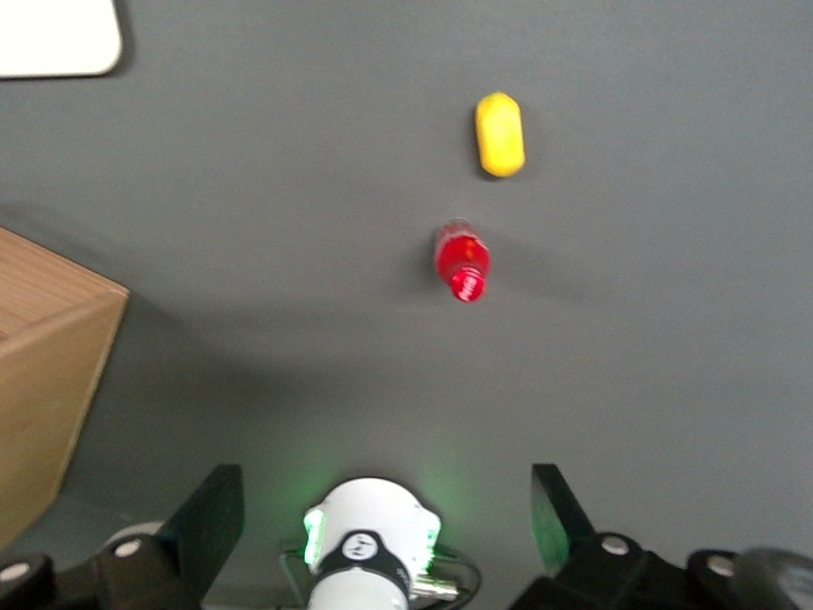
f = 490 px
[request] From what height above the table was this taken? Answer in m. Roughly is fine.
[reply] 0.56
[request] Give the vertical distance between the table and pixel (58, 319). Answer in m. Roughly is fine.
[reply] 0.11
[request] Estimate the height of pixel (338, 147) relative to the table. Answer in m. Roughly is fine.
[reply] 0.00
